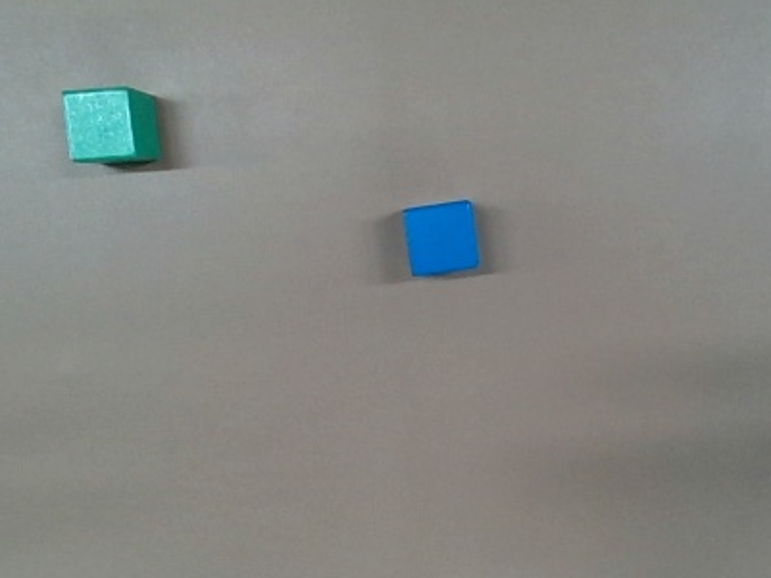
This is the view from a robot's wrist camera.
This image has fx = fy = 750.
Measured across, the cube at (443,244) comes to 5.0 cm.
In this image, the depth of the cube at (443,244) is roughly 54.1 cm.
